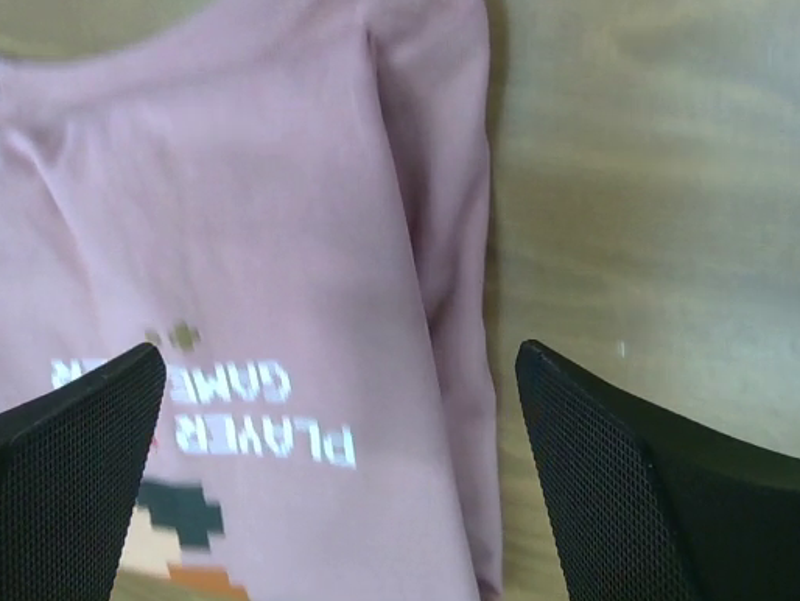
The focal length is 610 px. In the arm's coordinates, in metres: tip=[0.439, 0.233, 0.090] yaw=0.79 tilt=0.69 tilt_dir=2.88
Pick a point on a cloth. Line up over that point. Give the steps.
Cloth: pixel (248, 192)
Spot straight below the gripper: (395, 298)
Offset right in the picture ≈ -0.051 m
Offset up in the picture ≈ 0.031 m
Picture right, in the arm's axes = (cos(yaw), sin(yaw)) = (cos(0.79), sin(0.79)) = (0.704, 0.710)
Picture up, in the arm's axes = (-sin(yaw), cos(yaw)) = (-0.710, 0.704)
Move = offset right × picture right + offset up × picture up = -0.051 × (0.704, 0.710) + 0.031 × (-0.710, 0.704) = (-0.058, -0.014) m
Target = tip + move = (0.439, 0.233) + (-0.058, -0.014) = (0.381, 0.219) m
Length of the move = √((-0.058)² + (-0.014)²) = 0.060 m
Lined up before moving (within 0.02 m)? 0.060 ≥ 0.02, so no
